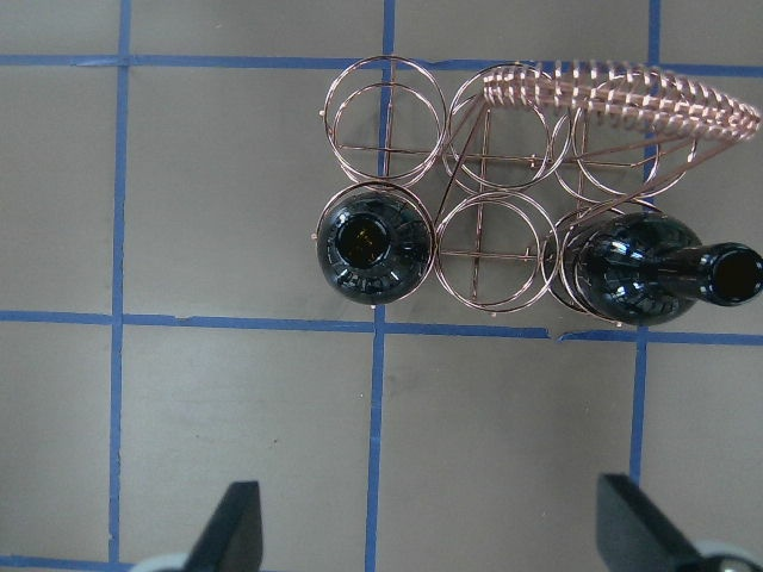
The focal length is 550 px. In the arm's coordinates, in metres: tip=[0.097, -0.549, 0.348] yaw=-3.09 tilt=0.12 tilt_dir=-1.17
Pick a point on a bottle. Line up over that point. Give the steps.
Bottle: pixel (639, 268)
Spot straight below the gripper: (415, 356)
Offset right in the image ≈ 0.128 m
Offset up in the image ≈ 0.070 m
Image right, in the arm's axes = (cos(yaw), sin(yaw)) = (cos(-3.09), sin(-3.09)) = (-0.999, -0.052)
Image up, in the arm's axes = (-sin(yaw), cos(yaw)) = (0.052, -0.999)
Move = offset right · image right + offset up · image up = 0.128 · (-0.999, -0.052) + 0.070 · (0.052, -0.999) = (-0.124, -0.077) m
Target = tip + move = (0.097, -0.549) + (-0.124, -0.077) = (-0.027, -0.626) m
Length of the move = √((-0.124)² + (-0.077)²) = 0.146 m
Lined up before moving (within 0.02 m)? 0.146 ≥ 0.02, so no
